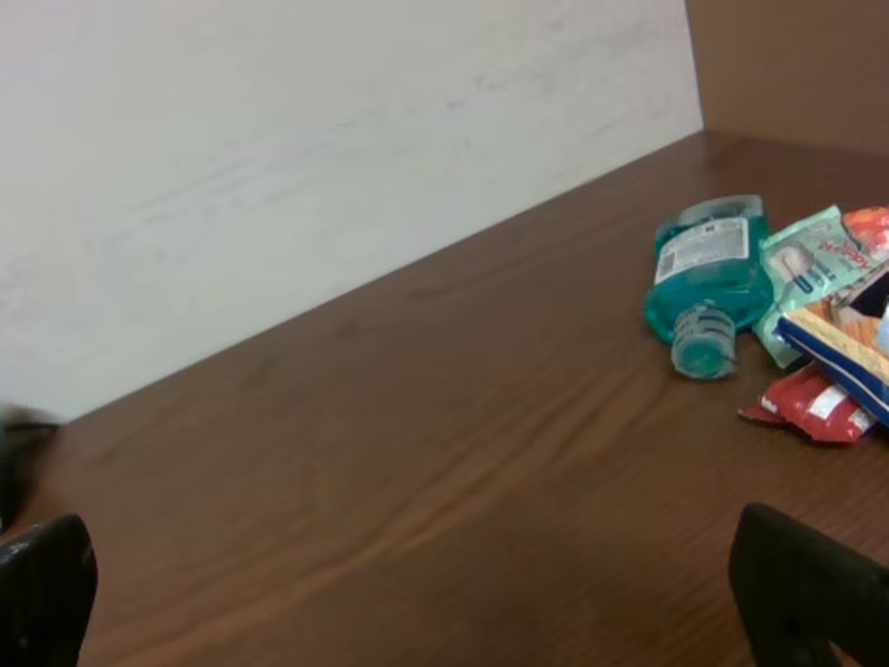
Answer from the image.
- side-to-side offset of the blue mouthwash bottle from fingertips
Roughly is fine.
- 18 centimeters to the right
- Side of the packet at (814, 259) with respect to the end effector: left or right?
- right
- Along the gripper's forward direction, how far do the fingertips have left to the packet at (814, 259)? Roughly is fine.
- ~28 centimeters
